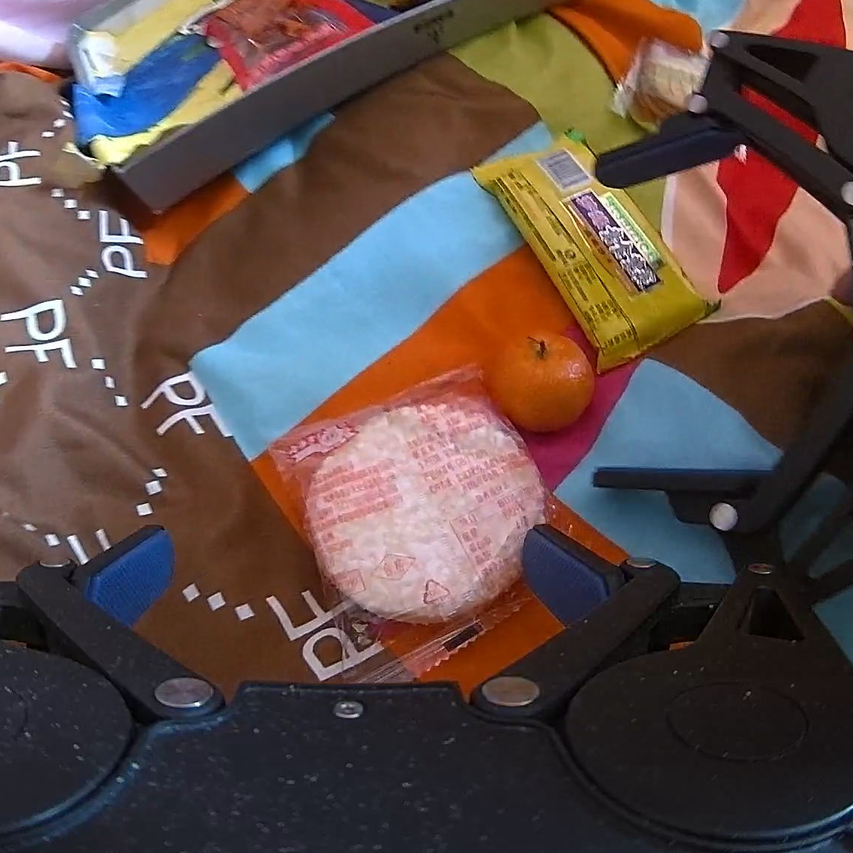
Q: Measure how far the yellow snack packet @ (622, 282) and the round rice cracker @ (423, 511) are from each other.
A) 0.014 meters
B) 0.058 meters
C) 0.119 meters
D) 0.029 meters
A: C)
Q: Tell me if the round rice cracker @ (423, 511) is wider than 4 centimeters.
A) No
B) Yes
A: B)
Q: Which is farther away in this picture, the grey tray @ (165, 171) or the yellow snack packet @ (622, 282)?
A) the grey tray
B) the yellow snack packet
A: A)
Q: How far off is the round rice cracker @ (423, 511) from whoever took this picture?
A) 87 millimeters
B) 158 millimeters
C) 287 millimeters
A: B)
